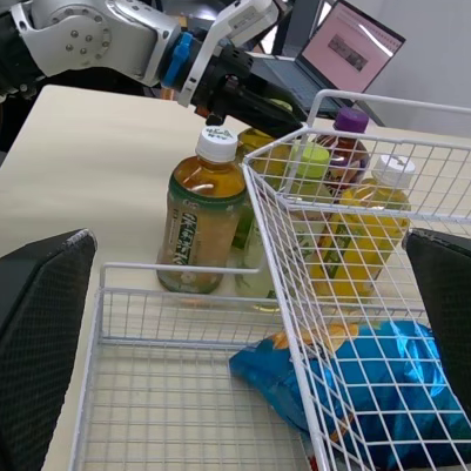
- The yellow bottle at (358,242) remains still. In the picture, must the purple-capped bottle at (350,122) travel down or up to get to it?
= down
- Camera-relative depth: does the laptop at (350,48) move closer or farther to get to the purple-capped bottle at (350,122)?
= closer
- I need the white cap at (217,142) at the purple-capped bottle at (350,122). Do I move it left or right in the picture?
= right
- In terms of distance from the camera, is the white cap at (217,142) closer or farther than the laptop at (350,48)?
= closer
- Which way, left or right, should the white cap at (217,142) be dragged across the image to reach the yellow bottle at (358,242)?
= right
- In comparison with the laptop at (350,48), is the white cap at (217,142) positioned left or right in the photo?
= left
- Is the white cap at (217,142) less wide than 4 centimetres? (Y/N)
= Y
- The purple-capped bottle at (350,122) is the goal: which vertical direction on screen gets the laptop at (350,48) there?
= down
